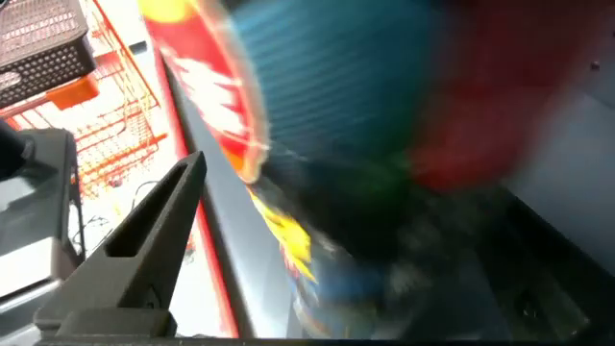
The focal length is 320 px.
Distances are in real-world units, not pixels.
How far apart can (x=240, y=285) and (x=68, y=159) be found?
0.39 metres

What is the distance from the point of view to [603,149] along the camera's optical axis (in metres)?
0.21

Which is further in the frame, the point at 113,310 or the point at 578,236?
the point at 578,236

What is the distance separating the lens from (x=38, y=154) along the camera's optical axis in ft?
1.37

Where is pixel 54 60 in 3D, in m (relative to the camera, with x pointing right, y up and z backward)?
(-0.443, 0.199, -0.545)

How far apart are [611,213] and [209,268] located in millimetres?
245

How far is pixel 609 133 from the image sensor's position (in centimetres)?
21.1

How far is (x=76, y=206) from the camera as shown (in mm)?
398

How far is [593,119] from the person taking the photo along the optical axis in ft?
0.72

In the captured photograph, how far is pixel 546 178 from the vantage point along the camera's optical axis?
8.11 inches

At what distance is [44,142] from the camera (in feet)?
1.42

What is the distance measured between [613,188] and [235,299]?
242 millimetres

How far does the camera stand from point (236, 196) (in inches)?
9.06

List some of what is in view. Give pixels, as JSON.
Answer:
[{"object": "can", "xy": [364, 143]}, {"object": "orange cart", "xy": [106, 125]}]

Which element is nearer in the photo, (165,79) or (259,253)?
(259,253)

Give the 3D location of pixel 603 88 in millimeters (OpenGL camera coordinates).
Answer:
(203, 58, -213)

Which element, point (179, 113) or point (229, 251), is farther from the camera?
point (179, 113)

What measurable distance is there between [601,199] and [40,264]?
48.6cm
